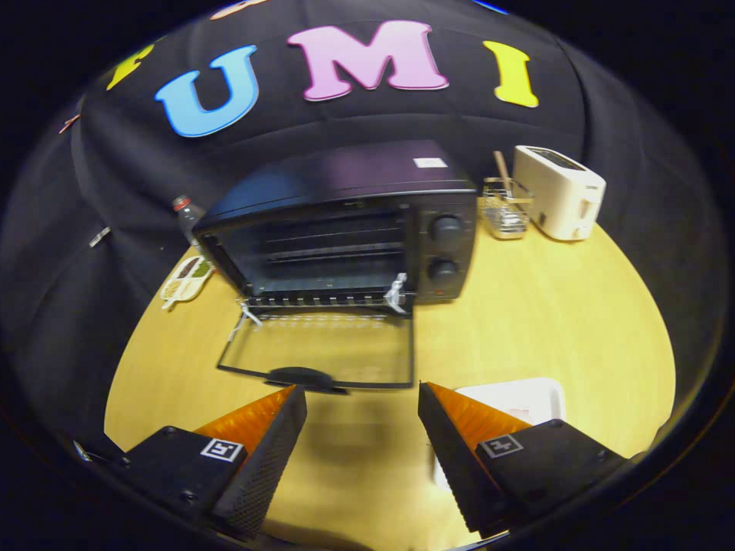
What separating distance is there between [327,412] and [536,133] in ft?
3.160

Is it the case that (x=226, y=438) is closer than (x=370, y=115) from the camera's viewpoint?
Yes

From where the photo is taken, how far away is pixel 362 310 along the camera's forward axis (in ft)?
1.180

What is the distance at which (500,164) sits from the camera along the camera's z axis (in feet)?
1.448

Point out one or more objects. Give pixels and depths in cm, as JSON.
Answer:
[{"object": "wooden table", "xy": [556, 322], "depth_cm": 29.1}, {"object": "handle", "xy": [299, 376], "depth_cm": 28.5}]

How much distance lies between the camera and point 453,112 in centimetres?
48.6

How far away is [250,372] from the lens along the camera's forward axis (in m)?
0.295

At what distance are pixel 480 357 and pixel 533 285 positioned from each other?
0.184m

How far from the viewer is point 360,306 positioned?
1.117 feet

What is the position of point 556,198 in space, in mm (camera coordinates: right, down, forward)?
(370, -175, 351)

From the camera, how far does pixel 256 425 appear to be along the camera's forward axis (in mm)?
85

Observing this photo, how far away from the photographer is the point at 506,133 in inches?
20.45

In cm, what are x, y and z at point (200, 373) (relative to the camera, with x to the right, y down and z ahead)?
(-26.7, 18.0, 29.6)

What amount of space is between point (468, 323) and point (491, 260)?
15.8 centimetres

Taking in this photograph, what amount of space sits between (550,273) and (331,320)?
396 millimetres

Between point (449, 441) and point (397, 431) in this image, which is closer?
point (449, 441)

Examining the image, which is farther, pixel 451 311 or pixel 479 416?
pixel 451 311

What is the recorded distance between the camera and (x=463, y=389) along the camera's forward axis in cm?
24.9
